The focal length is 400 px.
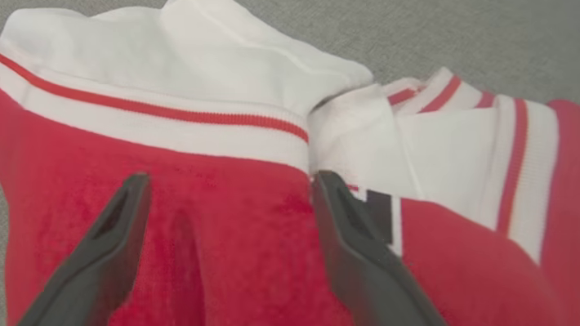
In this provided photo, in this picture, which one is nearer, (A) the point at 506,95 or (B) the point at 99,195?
(B) the point at 99,195

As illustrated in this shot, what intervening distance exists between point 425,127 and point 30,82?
5.60 inches

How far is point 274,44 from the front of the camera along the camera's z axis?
0.561 feet

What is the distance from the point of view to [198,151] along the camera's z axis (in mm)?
117

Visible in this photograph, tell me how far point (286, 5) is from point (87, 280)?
16.6 cm

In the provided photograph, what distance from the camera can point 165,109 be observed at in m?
0.124

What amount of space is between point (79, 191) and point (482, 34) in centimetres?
16.8

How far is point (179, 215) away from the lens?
115 millimetres

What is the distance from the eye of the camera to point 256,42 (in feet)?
0.561

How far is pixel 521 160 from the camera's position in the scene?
0.435 ft

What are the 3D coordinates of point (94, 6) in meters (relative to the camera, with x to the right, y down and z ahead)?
(-0.115, -0.093, 0.219)

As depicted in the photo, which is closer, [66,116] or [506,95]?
[66,116]

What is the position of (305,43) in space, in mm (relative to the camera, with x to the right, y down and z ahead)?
(6, -53, 179)

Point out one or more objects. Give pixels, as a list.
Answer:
- garment [227, 278]

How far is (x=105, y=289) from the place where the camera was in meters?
0.072

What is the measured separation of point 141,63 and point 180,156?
0.052m

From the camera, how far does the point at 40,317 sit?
0.200ft
